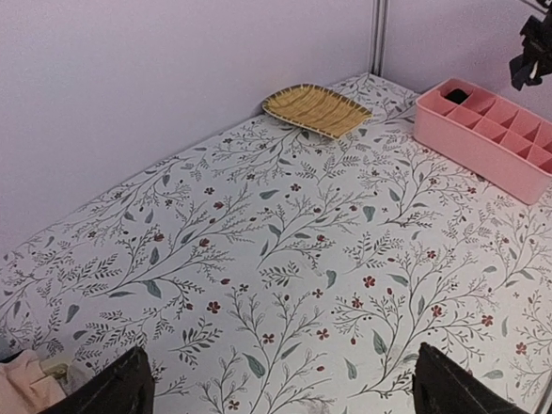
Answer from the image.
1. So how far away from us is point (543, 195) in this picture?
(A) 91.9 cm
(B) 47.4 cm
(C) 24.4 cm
(B)
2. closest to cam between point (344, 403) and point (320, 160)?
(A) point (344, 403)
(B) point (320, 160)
(A)
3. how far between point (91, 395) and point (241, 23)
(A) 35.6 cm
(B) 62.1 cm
(B)
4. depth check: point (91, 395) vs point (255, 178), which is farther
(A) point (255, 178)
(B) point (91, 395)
(A)
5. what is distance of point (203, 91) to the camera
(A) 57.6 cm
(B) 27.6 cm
(A)
